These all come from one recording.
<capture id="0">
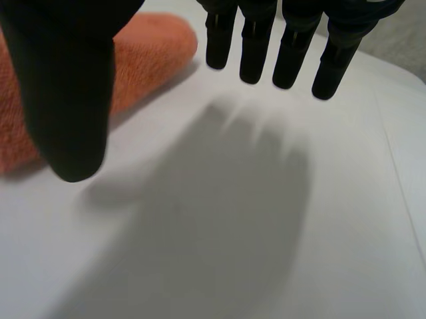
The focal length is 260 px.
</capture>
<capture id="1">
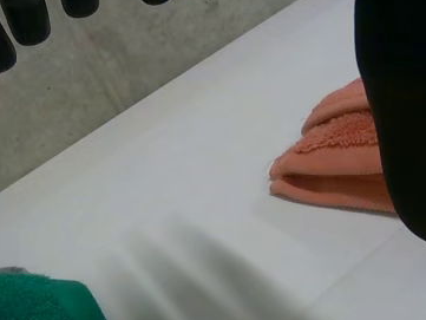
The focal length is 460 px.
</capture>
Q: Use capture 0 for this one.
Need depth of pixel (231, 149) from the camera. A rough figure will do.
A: The depth is 18 centimeters.
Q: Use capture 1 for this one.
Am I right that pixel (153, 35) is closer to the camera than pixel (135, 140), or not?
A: no
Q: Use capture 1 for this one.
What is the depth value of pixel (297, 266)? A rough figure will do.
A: That's 26 centimeters.
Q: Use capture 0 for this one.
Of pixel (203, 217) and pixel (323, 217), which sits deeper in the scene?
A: Pixel (323, 217), by depth.
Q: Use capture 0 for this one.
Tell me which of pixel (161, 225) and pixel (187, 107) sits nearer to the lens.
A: Pixel (161, 225), it seems.
